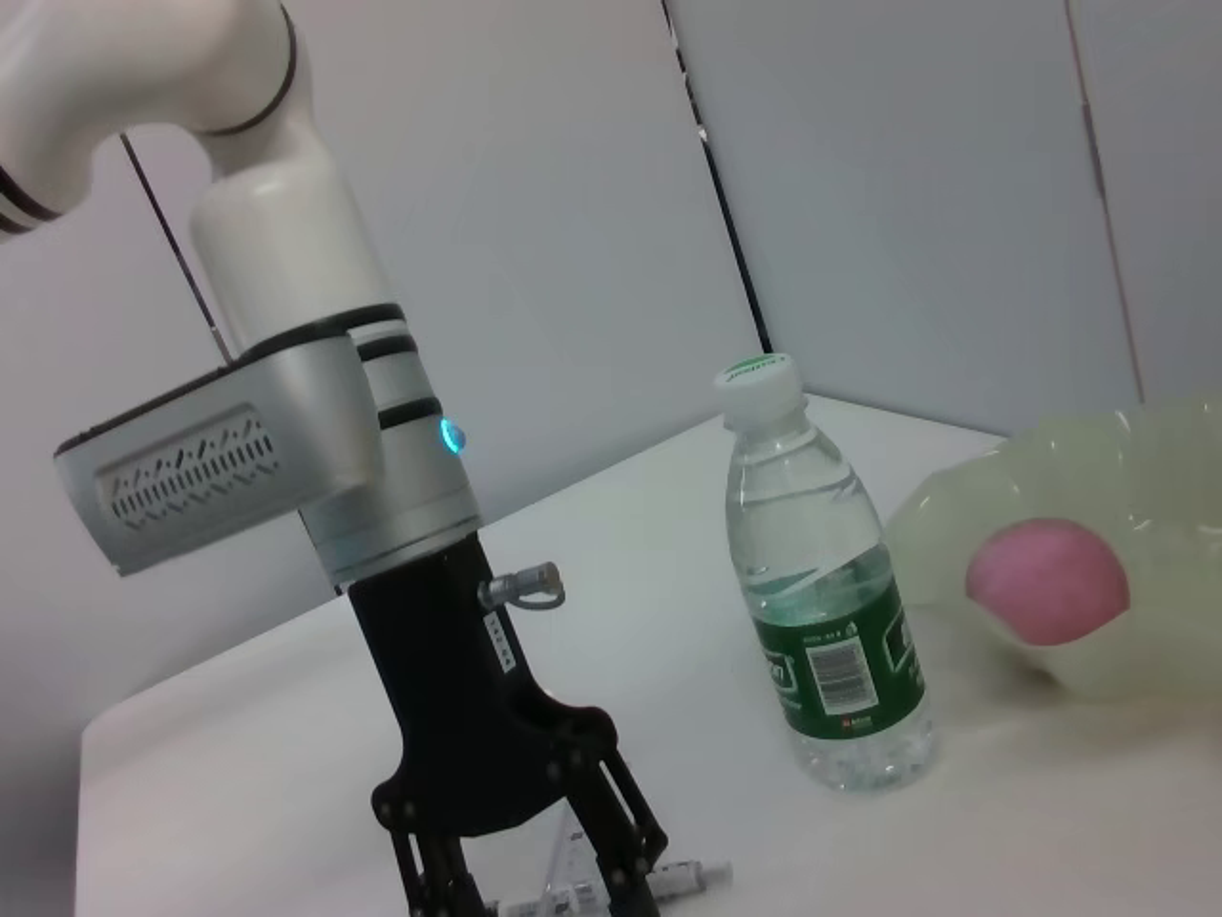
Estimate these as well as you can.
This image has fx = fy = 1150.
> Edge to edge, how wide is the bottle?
approximately 59 mm
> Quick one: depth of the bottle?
approximately 441 mm
